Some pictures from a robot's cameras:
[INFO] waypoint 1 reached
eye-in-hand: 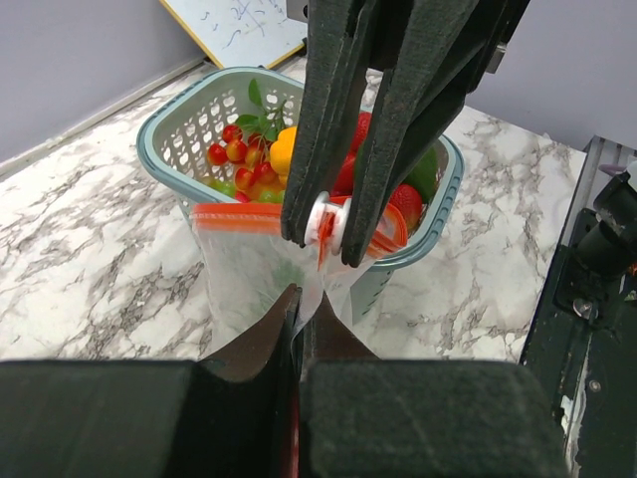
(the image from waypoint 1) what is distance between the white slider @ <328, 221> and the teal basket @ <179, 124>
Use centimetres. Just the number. 35.4
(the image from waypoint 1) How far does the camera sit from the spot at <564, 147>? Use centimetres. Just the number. 68.8
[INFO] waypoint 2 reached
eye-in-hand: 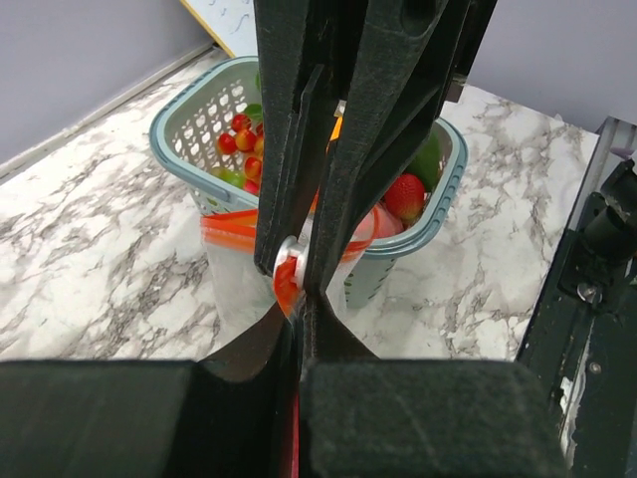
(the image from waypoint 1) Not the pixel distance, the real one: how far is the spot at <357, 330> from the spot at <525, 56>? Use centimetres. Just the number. 57.7
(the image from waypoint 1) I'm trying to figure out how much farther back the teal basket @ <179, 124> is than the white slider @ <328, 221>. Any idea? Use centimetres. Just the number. 29.9
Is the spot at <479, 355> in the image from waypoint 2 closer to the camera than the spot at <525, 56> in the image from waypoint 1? Yes
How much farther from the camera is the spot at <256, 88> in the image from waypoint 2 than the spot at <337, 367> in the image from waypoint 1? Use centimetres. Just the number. 43.1
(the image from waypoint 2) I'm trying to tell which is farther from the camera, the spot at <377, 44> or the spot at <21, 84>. spot at <21, 84>
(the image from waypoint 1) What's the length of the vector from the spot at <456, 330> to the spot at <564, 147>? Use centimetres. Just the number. 44.8
